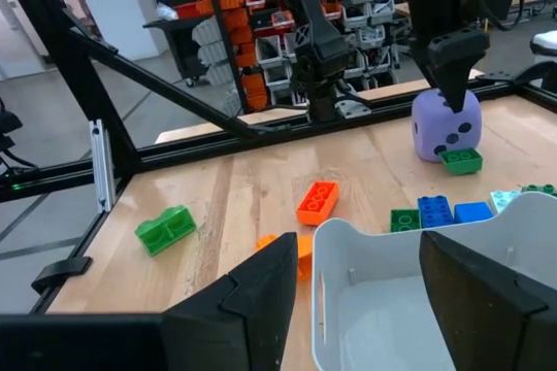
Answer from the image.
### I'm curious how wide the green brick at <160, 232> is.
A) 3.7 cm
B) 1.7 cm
A) 3.7 cm

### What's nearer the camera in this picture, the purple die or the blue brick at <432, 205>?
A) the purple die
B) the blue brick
B) the blue brick

